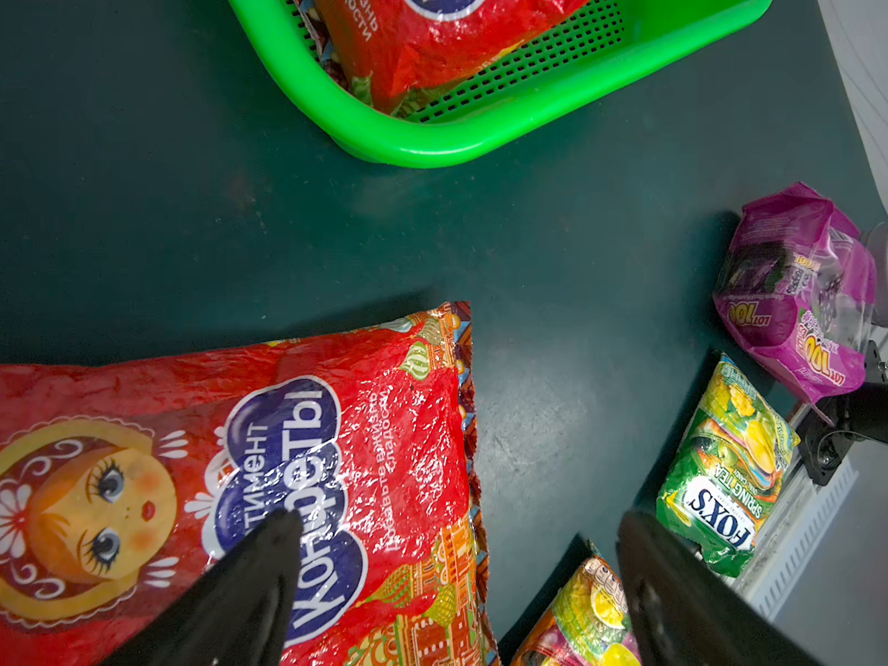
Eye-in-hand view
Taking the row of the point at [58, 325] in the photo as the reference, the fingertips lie below it.
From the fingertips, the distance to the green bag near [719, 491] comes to 0.33 m.
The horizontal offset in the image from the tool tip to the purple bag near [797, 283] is 0.28 m right.
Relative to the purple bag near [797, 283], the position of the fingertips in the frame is lower.
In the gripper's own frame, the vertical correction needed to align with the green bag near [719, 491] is 0.18 m down.
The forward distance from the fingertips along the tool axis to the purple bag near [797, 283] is 0.23 m.
